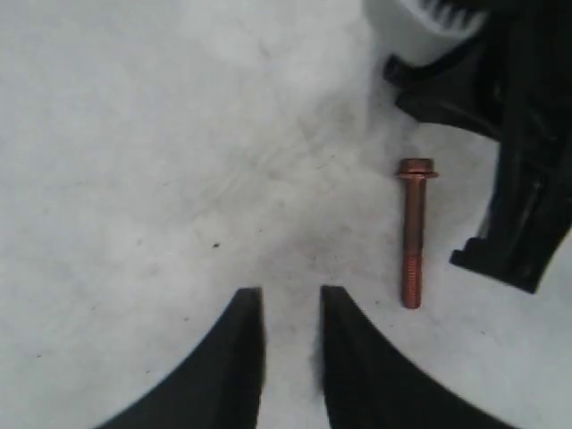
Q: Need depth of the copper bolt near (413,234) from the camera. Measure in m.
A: Its depth is about 0.236 m.
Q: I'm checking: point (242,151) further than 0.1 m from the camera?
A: Yes
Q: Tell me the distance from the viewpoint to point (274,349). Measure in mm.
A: That's 219 mm.
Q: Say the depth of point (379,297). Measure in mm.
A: Somewhere near 233 mm.
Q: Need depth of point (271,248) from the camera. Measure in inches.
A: It's roughly 8.6 in from the lens.
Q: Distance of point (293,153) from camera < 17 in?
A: Yes
